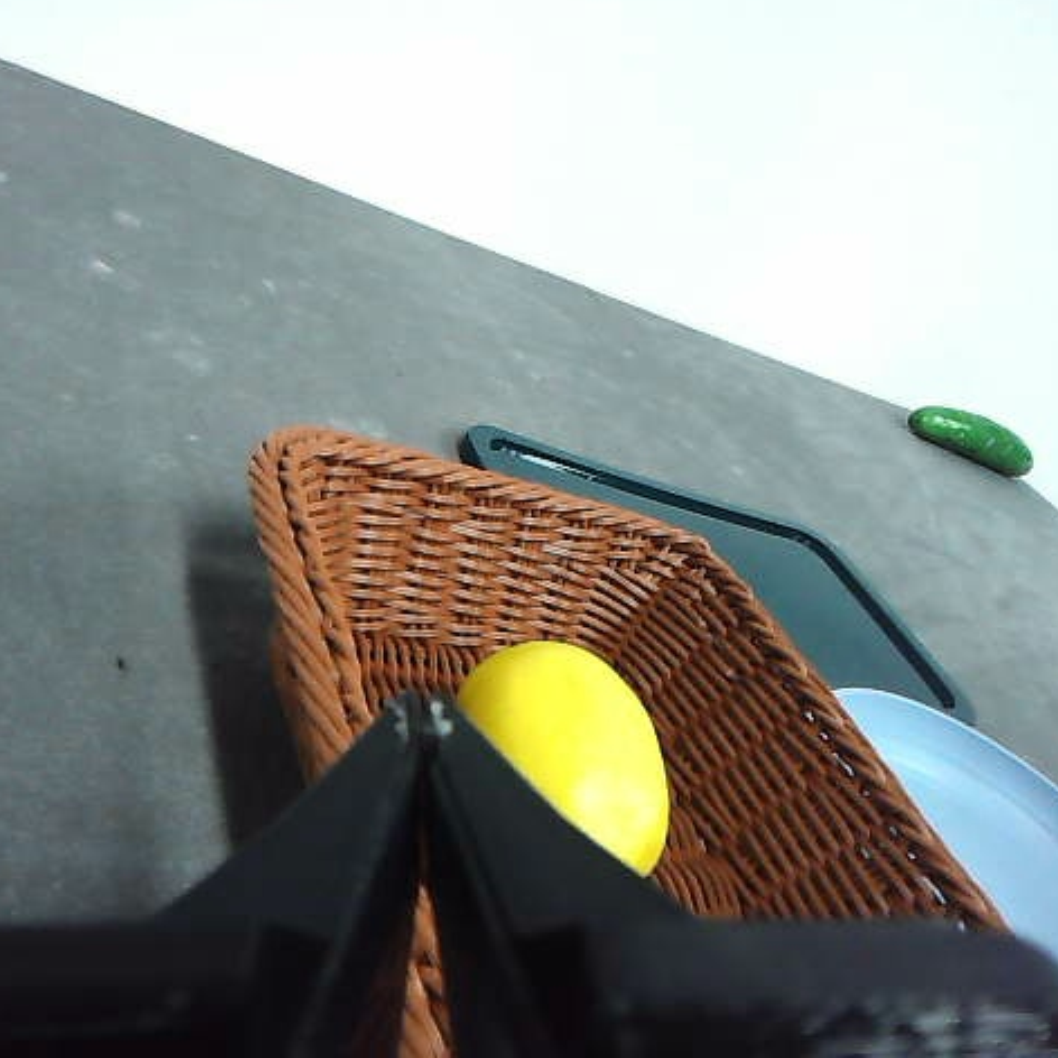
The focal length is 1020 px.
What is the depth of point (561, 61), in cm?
76.1
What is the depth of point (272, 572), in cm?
25.6
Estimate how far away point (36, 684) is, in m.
0.27
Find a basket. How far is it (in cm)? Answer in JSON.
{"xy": [429, 545], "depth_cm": 34.1}
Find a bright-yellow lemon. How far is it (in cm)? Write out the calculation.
Pixel: (574, 747)
Edge pixels: (499, 653), (670, 828)
Span in pixels = √((670 − 499)² + (828 − 653)²) = 245 px
True span ≈ 6.3 cm
Distance = focal length × true span ÷ span in pixels = 1020 × 6.3 ÷ 245 = 26.2 cm
